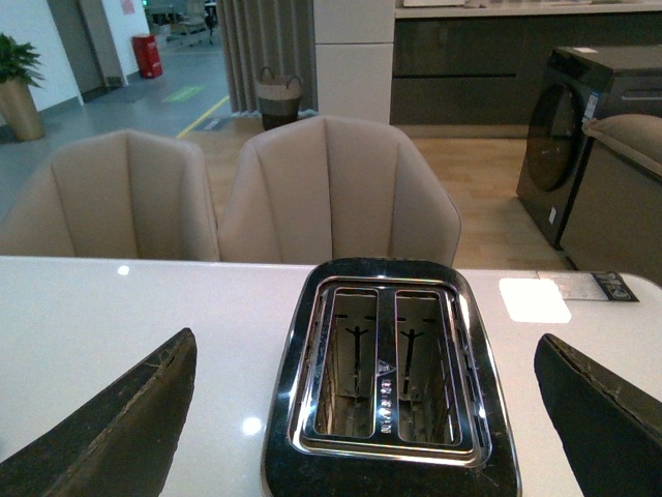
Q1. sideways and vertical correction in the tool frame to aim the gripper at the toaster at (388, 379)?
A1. right: 0.032 m, down: 0.150 m

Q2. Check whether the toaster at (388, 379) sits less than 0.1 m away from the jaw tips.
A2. no

